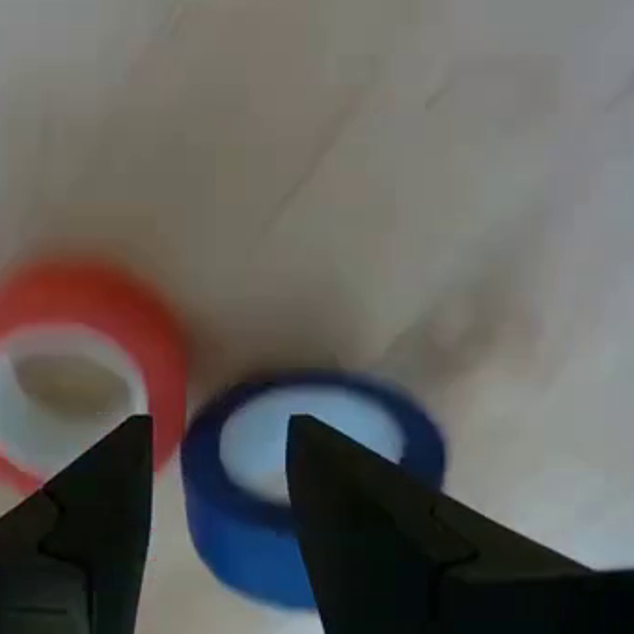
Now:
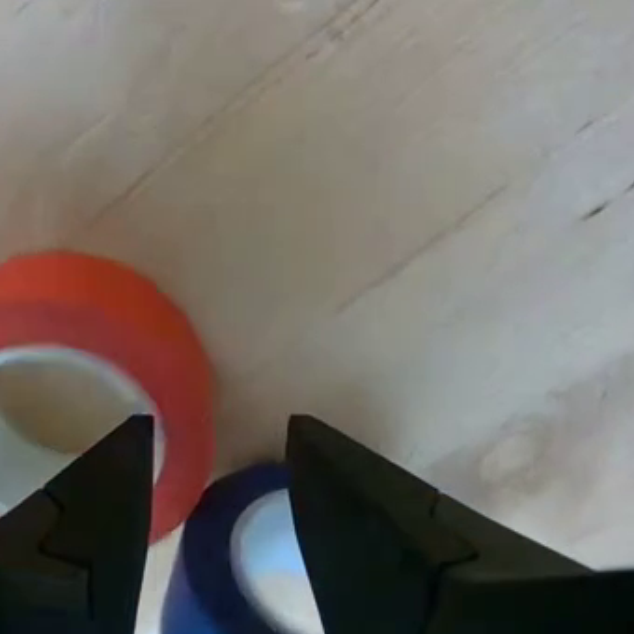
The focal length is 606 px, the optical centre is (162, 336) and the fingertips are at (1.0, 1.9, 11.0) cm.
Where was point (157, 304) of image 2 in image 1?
[130, 295]
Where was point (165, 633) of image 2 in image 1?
[192, 529]
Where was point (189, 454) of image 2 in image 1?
[172, 399]
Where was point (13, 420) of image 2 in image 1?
[36, 395]
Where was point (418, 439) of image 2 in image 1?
[371, 329]
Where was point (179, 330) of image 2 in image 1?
[152, 308]
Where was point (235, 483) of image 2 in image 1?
[217, 407]
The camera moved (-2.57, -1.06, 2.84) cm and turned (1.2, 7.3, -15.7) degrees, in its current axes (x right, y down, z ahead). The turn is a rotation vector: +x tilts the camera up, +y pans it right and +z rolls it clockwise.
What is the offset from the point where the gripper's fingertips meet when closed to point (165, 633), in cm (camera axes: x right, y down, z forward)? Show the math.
Same point in image 1: (192, 529)
Lens distortion: small
Without the rotation = (192, 529) rotated by (-1.2, -7.3, 15.7) degrees = (60, 535)
Parallax in x = 60 - 165 = -105 px
Pixels from centre = 60 - 162 = -102 px
Depth = (focal length × move right - pixels from centre × move ahead) / parallax = (606 × (-2.57) - (-102) × 2.84) / (-105) = (-1557.42 - (-289.68)) / (-105) = -1267.74 / (-105) = 12.1 cm
Right of the camera = (x - centre x) × depth / focal length = (165 - 162) × 12.1 / 606 = 0.1 cm
Down from the camera = (y - centre y) × depth / focal length = (633 - 336) × 12.1 / 606 = 5.9 cm
Offset = (right, down, depth) - fingertips = (0.1, 5.9, 12.1) - (1.0, 1.9, 11.0) = (-0.9, 4.0, 1.1) cm
Between the fingers? no
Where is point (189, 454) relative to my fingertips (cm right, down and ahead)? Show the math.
Same point in image 1: (172, 399)
Lens distortion: small
Without the rotation = (172, 399) rotated by (-1.2, -7.3, 15.7) degrees = (76, 402)
Parallax in x = 76 - 189 = -113 px
Pixels from centre = 76 - 162 = -86 px
Depth = (focal length × move right - pixels from centre × move ahead) / parallax = (606 × (-2.57) - (-86) × 2.84) / (-113) = (-1557.42 - (-244.24)) / (-113) = -1313.18 / (-113) = 11.6 cm
Right of the camera = (x - centre x) × depth / focal length = (189 - 162) × 11.6 / 606 = 0.5 cm
Down from the camera = (y - centre y) × depth / focal length = (454 - 336) × 11.6 / 606 = 2.3 cm
Offset = (right, down, depth) - fingertips = (0.5, 2.3, 11.6) - (1.0, 1.9, 11.0) = (-0.5, 0.4, 0.6) cm
Between the fingers? maybe
